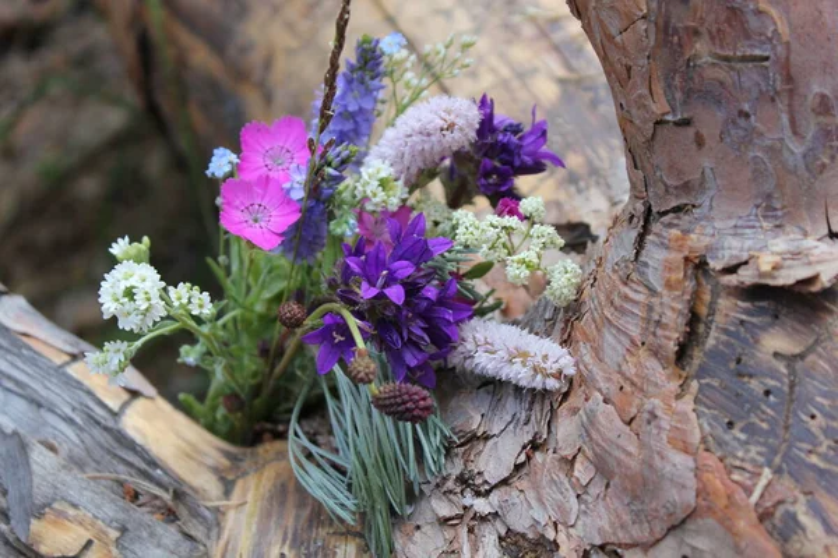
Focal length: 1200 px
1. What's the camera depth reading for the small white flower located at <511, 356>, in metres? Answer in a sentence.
I'd estimate 0.36 metres.
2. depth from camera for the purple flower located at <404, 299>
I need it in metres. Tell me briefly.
0.36 metres from the camera.
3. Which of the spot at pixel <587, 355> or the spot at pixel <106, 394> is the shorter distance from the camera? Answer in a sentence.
I'd say the spot at pixel <587, 355>.
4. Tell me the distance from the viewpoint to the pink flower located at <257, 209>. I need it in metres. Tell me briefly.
Approximately 0.38 metres.
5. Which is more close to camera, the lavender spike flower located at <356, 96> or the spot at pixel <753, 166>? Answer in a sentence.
It looks like the spot at pixel <753, 166> is nearer.
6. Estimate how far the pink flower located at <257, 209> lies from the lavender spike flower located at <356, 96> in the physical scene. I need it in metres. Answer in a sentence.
It's about 0.06 metres.
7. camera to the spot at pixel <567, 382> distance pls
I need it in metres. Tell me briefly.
Close to 0.36 metres.
